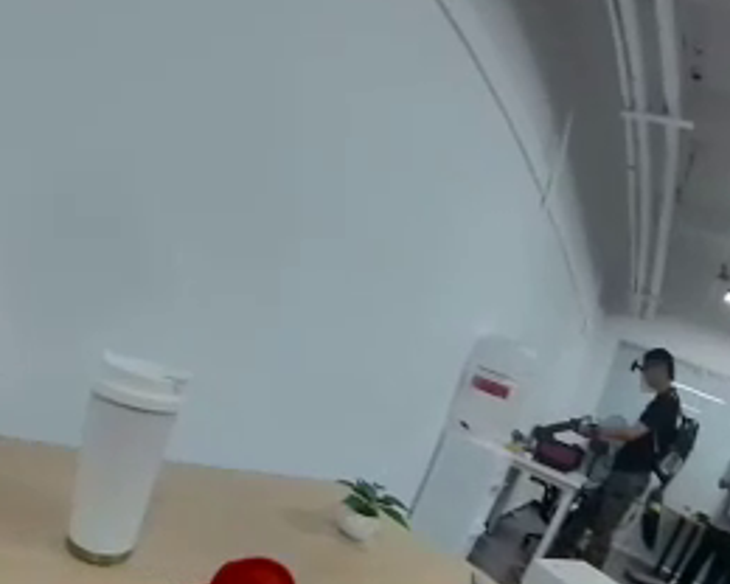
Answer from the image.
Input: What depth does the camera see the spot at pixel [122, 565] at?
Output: 29.1 cm
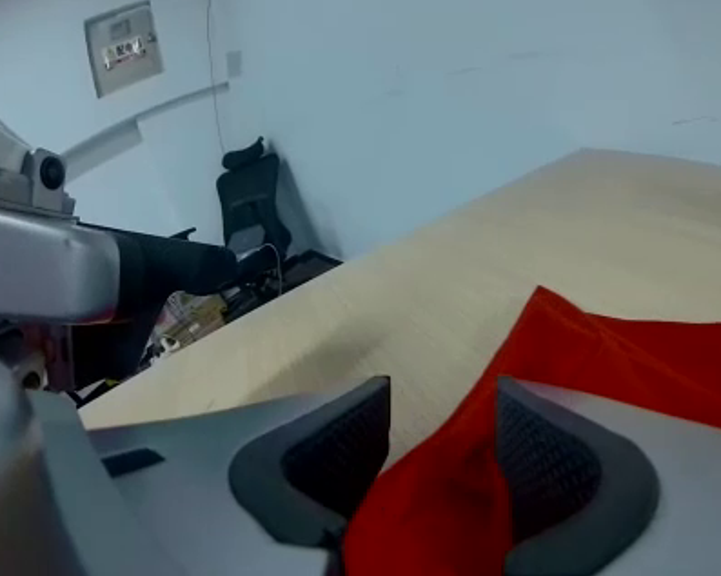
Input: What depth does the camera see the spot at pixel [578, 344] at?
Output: 12.8 cm
